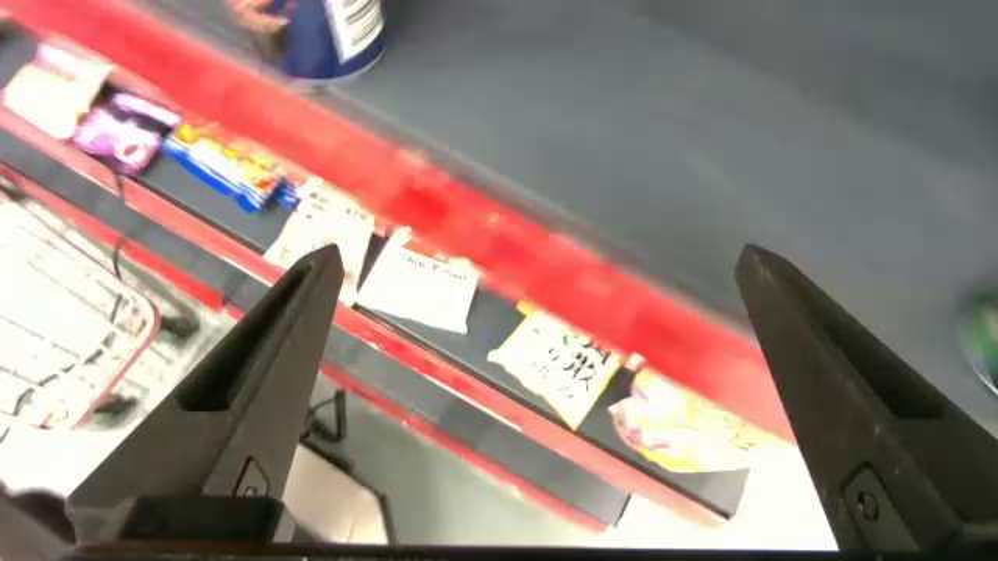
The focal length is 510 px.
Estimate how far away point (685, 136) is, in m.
0.248
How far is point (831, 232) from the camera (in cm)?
23.4
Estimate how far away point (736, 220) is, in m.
0.231
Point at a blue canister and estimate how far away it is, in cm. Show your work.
Position in the image: (328, 45)
Opposite edges: (275, 40), (384, 40)
Span in the image = 384 − 275 = 109 px
Real span ≈ 4.8 cm
Distance = focal length × real span / span in the image = 510 × 4.8 / 109 = 22.5 cm
